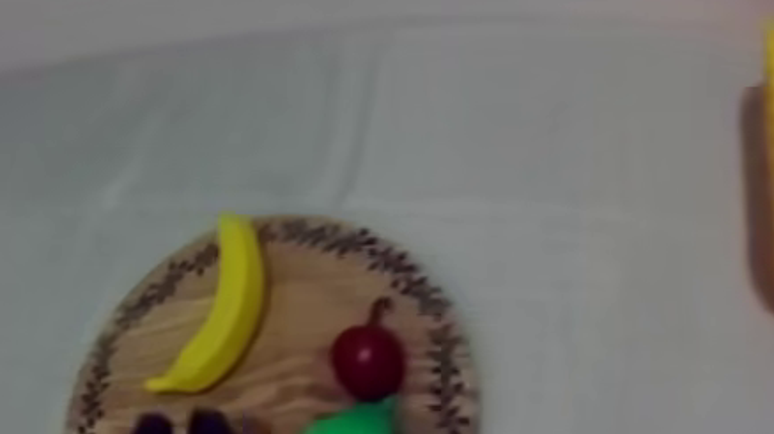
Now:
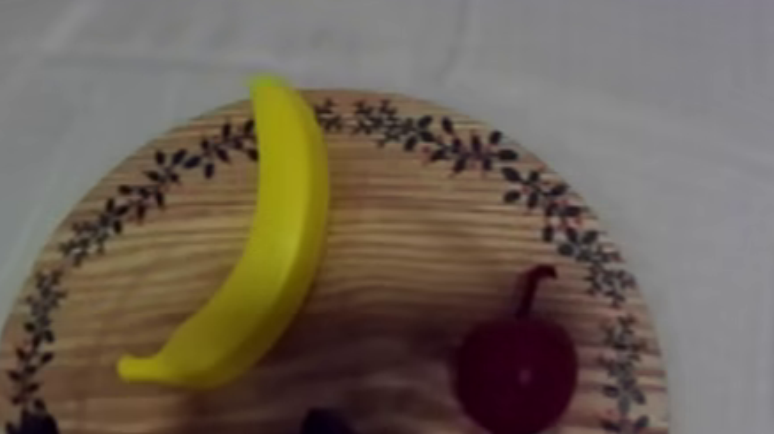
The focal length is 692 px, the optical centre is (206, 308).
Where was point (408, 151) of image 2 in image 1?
[313, 247]
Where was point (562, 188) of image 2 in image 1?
[404, 255]
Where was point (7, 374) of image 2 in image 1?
[81, 397]
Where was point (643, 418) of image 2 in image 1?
[460, 384]
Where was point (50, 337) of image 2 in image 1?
[107, 374]
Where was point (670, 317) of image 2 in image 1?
[483, 325]
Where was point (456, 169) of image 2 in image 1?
[340, 253]
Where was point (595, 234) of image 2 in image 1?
[424, 279]
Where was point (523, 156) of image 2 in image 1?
[380, 240]
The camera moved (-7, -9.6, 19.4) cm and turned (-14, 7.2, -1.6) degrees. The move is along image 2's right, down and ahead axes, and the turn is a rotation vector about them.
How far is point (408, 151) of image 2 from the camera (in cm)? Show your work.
Match in image 1: (313, 247)
Lens distortion: too large to triangulate
Depth ≈ 29.3 cm
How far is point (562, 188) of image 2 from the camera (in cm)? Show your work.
Match in image 1: (404, 255)
Lens distortion: too large to triangulate
Depth ≈ 26.5 cm
